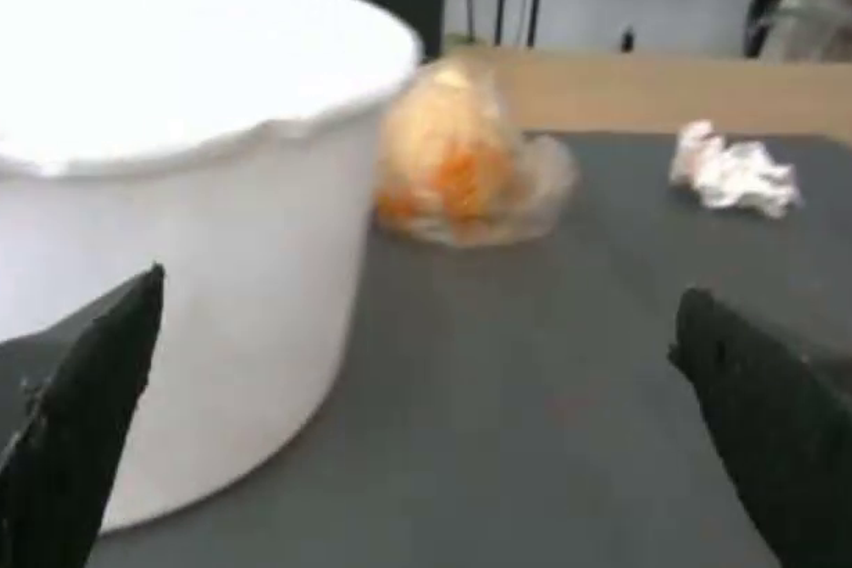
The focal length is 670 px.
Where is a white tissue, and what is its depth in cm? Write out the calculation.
Position in the image: (734, 173)
Endpoints: (677, 152), (800, 202)
Size in the image = √((800 - 677)² + (202 - 152)²) = 133 px
Real size ≈ 8.0 cm
Depth = focal length · real size / size in the image = 670 · 8.0 / 133 = 40.3 cm
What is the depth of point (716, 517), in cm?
21.0
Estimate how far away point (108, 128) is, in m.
0.319
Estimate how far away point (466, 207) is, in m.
0.330
